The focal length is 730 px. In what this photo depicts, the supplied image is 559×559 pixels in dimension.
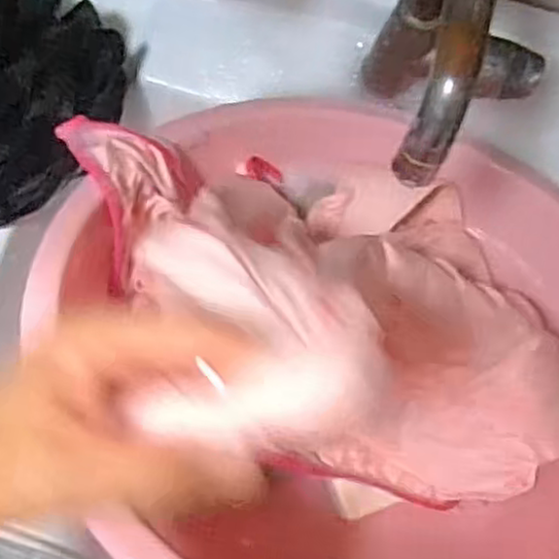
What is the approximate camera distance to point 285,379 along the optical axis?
0.240 metres

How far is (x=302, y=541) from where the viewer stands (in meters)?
0.528

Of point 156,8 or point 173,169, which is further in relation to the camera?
point 156,8

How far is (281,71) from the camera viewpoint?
602 millimetres

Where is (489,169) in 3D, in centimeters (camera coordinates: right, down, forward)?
(16.0, -8.5, 59.1)

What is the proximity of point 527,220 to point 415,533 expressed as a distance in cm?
25.6

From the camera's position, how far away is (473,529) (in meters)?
0.552

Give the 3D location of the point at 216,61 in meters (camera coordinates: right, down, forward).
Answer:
(-0.053, -0.179, 0.601)

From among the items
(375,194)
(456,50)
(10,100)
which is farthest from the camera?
(375,194)

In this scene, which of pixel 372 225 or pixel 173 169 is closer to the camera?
pixel 173 169

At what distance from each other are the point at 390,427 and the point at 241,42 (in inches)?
12.86

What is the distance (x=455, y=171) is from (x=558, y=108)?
0.086 metres

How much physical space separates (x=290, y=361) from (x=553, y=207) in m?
0.414

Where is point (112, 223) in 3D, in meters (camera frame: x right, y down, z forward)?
(-0.112, -0.038, 0.478)

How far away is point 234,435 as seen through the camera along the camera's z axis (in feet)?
0.775

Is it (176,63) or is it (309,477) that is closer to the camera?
(309,477)

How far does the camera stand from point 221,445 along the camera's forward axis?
0.235 meters

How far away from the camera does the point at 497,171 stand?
1.938 feet

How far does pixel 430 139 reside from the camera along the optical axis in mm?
362

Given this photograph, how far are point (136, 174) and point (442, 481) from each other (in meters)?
0.320

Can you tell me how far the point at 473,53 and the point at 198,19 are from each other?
30.3 cm

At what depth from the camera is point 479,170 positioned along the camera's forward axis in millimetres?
591

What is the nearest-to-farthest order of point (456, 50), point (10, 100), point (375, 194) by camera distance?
point (456, 50)
point (10, 100)
point (375, 194)
